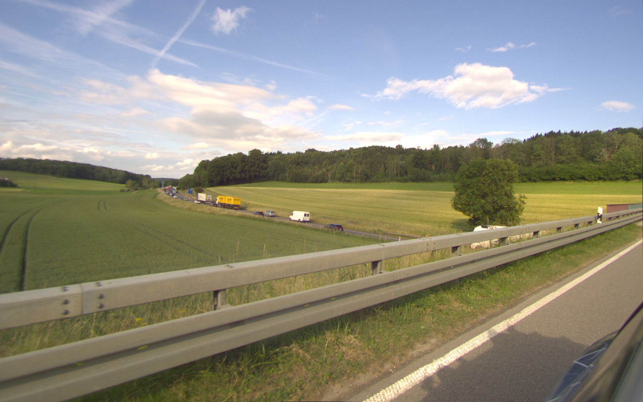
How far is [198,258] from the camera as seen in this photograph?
33807 millimetres

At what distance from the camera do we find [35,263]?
2844cm

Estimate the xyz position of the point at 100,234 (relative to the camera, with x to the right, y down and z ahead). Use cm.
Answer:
(-2962, 494, 4538)

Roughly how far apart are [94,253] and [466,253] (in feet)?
118

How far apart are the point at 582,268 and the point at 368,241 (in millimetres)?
38249

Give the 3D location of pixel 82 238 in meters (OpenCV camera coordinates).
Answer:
(-29.77, 4.99, 42.24)

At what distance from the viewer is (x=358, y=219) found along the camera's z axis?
252 feet

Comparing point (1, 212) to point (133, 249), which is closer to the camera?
point (133, 249)

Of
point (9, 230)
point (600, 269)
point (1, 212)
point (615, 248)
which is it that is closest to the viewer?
point (600, 269)

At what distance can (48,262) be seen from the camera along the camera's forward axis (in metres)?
29.2

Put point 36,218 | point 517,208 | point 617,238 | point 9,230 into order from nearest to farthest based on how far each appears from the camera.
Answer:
point 617,238 → point 9,230 → point 517,208 → point 36,218

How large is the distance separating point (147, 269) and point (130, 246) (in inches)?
485

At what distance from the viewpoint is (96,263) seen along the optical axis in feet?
97.2

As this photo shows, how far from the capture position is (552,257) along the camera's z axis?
801cm

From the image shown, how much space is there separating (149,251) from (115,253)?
10.4ft

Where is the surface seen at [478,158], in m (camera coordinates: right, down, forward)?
(28.26, -6.55, 58.31)

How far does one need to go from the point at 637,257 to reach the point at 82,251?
4158 centimetres

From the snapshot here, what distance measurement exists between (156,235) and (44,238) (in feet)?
40.5

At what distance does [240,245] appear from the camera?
41237 mm

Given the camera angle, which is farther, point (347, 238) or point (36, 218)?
point (36, 218)

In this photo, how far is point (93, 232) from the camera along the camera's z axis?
46.9m

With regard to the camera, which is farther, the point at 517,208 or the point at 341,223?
the point at 341,223

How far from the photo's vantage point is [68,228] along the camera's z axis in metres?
49.1
